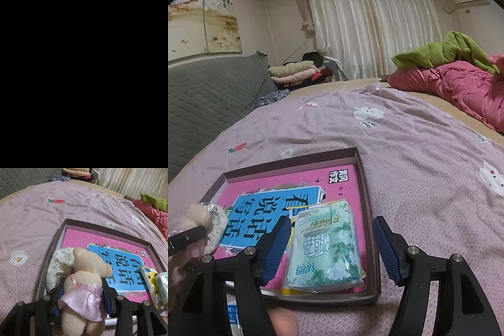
Input: In this picture, how far from the camera is the yellow pack at <150, 283>, in metres? Digits only.
Output: 0.160
Input: In this picture, how far from the camera is the shallow box tray at <62, 229>, in metres? Digits only.
Output: 0.202
Input: In this picture, how far from the camera is the floral fabric pouch at <59, 265>, in metres? Digits only.
Output: 0.126
Input: In this picture, how far from the camera is the pink satin dress at <84, 302>, in metres? Digits only.
Output: 0.074
Input: In this picture, how far from the camera is the mauve bedsheet at <10, 235>, in metres? Digits only.
Output: 0.159
Input: In this picture, how far from the camera is the point at <43, 286>, in metres? Digits only.
Output: 0.105
Input: distance camera the point at <99, 180>
Answer in metres. Digits only.
Output: 1.940
Input: what is distance of the point at <25, 325> to the camera
Answer in metres. Digits only.
Output: 0.043
